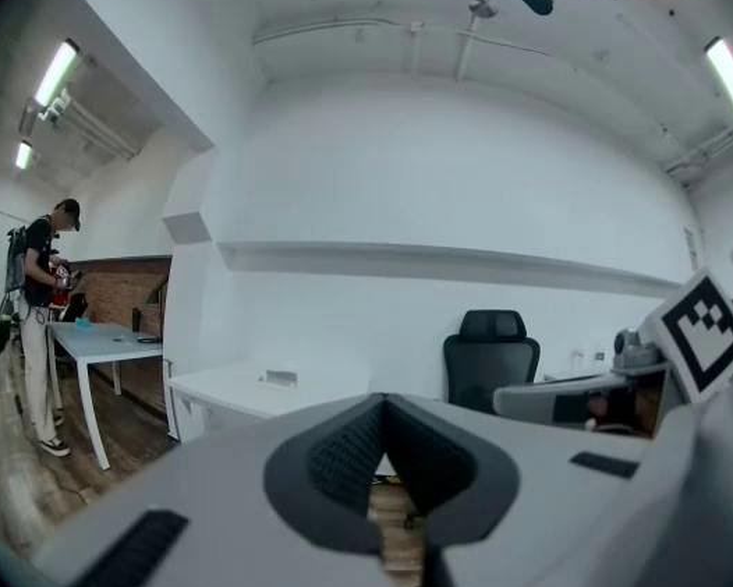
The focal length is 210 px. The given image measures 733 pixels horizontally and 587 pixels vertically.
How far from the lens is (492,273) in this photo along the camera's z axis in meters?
1.156

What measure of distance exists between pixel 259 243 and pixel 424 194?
3.342ft

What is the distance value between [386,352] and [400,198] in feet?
2.878

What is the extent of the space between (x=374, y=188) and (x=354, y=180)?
13.3cm

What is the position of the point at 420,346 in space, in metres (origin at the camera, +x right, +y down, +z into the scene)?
(0.304, 0.306, 1.156)

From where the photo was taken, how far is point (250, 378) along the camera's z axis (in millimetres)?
912

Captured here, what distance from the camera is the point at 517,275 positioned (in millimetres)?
1135

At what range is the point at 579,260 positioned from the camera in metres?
0.945

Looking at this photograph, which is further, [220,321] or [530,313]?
[220,321]

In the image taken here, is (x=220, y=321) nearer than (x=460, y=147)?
No

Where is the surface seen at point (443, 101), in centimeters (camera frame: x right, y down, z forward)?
(54.4, -145.4, 117.5)

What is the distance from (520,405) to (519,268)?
53.83 inches

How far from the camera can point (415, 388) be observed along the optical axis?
112.7 centimetres

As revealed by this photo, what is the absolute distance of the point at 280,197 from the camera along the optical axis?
3.913ft

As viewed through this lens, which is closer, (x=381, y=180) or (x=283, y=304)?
(x=381, y=180)

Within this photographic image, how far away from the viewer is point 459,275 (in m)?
1.180

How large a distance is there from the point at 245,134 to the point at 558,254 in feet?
7.797

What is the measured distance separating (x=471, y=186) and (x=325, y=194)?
0.871 m

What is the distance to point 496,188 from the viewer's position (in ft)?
3.468

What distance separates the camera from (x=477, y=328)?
104.3 cm

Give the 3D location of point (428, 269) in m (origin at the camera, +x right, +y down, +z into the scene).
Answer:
(0.367, -0.142, 1.205)
